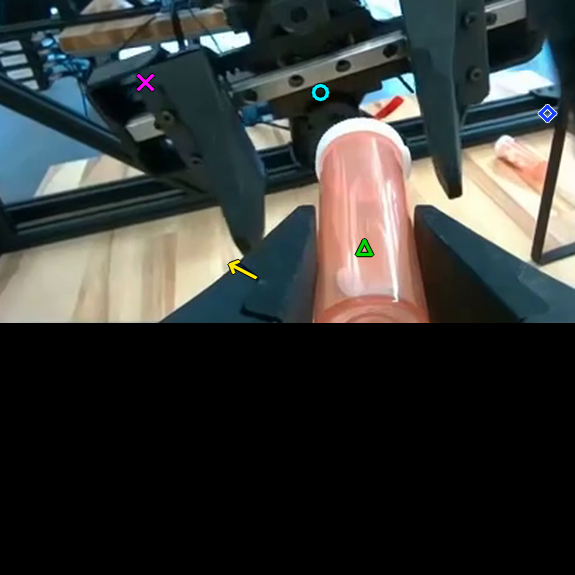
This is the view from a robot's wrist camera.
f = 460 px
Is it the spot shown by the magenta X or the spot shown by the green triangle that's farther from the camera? spot shown by the magenta X
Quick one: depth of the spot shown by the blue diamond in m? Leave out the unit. 0.564
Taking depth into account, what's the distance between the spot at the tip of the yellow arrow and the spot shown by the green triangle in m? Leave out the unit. 0.373
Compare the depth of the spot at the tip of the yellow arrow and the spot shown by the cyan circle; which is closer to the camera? spot shown by the cyan circle
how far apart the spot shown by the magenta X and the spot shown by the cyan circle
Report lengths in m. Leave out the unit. 0.070
